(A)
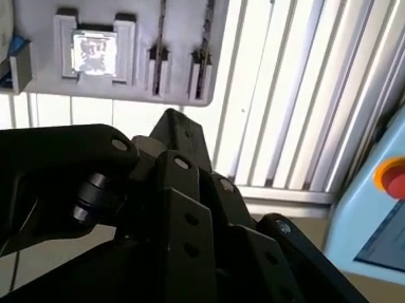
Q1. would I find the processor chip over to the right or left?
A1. left

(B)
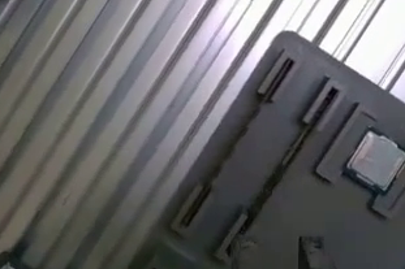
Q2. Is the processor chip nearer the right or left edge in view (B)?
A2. right

